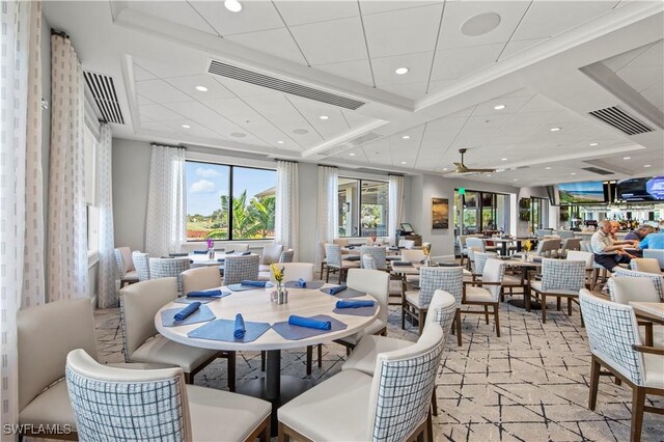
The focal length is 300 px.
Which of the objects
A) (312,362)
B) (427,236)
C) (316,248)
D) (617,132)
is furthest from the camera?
(427,236)

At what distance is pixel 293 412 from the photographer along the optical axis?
4.71 feet

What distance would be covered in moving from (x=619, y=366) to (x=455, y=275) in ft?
4.96

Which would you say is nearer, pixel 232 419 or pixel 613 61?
pixel 232 419

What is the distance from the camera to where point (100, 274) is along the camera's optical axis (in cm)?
489

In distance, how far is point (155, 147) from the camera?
6.13 metres

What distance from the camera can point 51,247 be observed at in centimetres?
246

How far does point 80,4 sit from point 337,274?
6718 millimetres

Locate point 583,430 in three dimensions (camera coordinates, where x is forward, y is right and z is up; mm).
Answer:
(2061, 1744, -1449)

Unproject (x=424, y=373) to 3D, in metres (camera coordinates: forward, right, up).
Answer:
(1.20, 0.38, -0.61)

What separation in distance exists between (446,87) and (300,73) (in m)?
1.88

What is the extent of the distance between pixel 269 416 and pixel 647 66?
4938 millimetres

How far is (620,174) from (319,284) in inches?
495

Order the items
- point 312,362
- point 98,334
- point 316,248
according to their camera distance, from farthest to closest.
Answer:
point 316,248
point 98,334
point 312,362

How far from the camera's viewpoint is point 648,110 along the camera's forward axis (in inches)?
175

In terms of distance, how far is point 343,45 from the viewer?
9.44ft

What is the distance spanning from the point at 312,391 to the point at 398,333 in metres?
2.47

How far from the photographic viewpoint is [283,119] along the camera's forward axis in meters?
5.01

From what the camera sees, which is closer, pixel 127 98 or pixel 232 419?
pixel 232 419

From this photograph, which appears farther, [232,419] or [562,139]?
[562,139]

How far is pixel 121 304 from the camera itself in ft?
6.74

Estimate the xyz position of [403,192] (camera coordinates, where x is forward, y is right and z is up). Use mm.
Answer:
(10656, 2547, 1023)

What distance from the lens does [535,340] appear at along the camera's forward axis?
3611 mm
